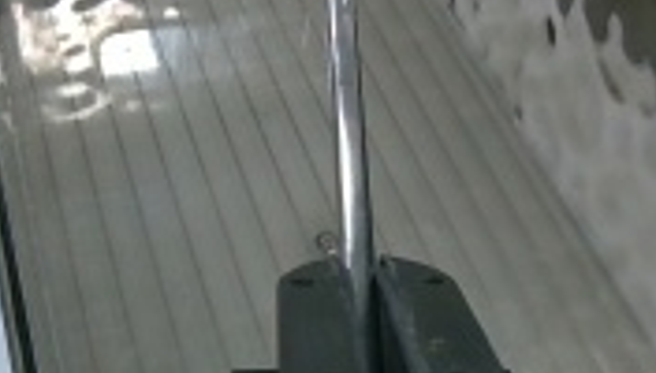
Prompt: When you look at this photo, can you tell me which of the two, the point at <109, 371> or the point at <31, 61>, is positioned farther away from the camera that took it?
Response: the point at <31, 61>

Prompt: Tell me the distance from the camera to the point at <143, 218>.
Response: around 0.218 metres

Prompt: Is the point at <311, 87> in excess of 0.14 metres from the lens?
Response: yes

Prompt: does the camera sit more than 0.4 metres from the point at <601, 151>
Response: no

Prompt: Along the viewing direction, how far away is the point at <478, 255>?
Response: around 0.224 metres

